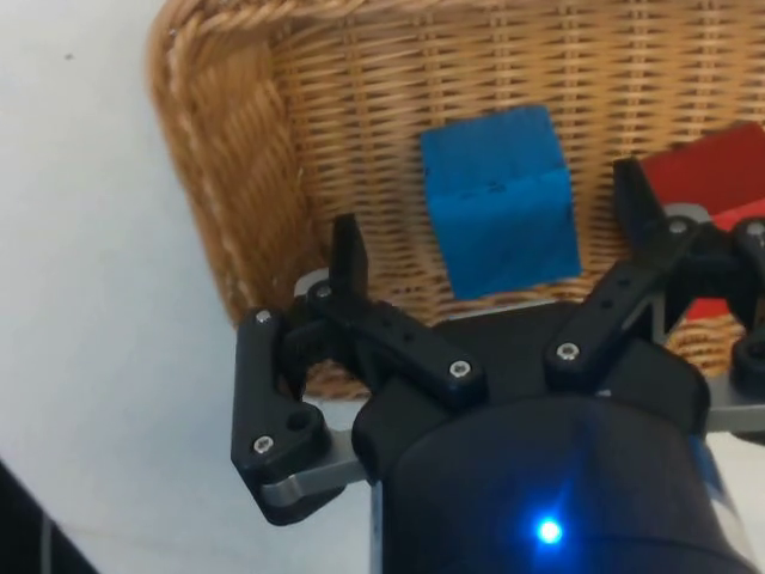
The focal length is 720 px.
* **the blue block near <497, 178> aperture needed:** 48 millimeters
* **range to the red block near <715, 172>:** 276 millimeters
